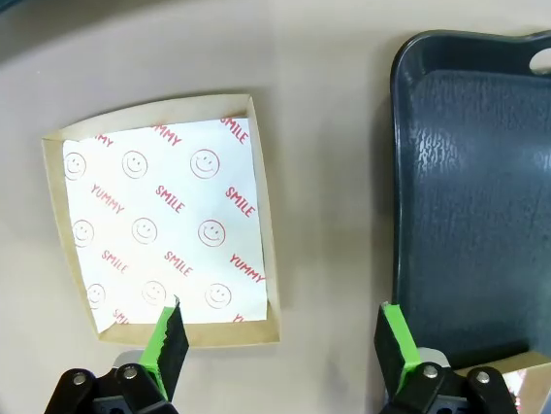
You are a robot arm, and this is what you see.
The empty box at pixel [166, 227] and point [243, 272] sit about six centimetres from each other.
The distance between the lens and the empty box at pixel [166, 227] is twenty-one centimetres.
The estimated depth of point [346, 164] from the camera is twenty centimetres.
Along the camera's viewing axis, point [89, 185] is twenty-one centimetres out.
